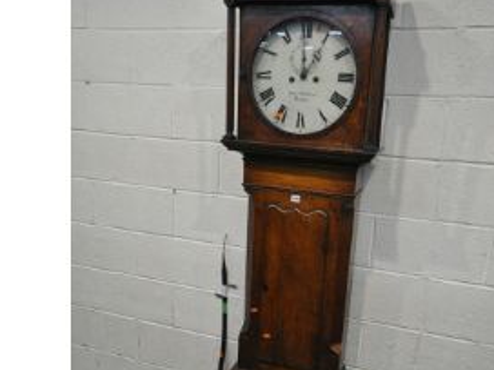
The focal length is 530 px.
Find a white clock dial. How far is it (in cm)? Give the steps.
Position in the image: (304, 77)
Opposite edges: (296, 135), (311, 19)
Span in the image = √((311 - 296)² + (135 - 19)²) = 117 px
Real span ≈ 35.2 cm
Distance from the camera = focal length · real span / span in the image = 530 · 35.2 / 117 = 159.5 cm
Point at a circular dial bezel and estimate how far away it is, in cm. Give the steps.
Position in the image: (351, 53)
Opposite edges: (298, 136), (313, 11)
Span in the image = √((313 - 298)² + (136 - 11)²) = 126 px
Real span ≈ 36.6 cm
Distance from the camera = focal length · real span / span in the image = 530 · 36.6 / 126 = 154.0 cm
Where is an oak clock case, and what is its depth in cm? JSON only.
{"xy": [302, 196], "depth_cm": 168.7}
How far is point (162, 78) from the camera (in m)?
2.076
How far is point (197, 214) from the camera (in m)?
2.155
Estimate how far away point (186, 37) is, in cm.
200.3
